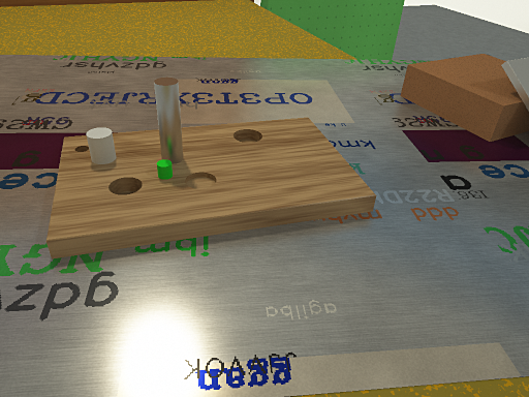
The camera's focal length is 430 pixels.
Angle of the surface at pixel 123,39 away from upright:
90 deg
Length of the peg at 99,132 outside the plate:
1.7 centimetres
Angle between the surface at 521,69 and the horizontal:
35 deg
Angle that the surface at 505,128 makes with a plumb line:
0 deg
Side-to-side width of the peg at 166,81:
1.3 centimetres
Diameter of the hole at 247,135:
2.0 centimetres
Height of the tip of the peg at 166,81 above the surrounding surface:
4.9 centimetres
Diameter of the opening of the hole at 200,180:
1.8 centimetres
